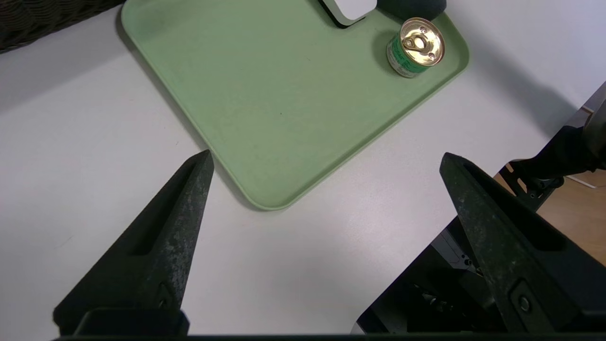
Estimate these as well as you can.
Estimate the real-world distance between the point at <464, 144> and the point at <87, 99>. Answer in centimetres. Round it. Digits only. -> 45
In this photo, does the point at <559, 274> lie less than 20 centimetres from the point the shot was taken from? Return a boolean. -> true
Which one's further back, the point at <464, 144> or the point at <552, 81>? -> point at <552, 81>
Is distance camera to the point at <87, 99> smaller than 20 centimetres? Return a boolean. -> false
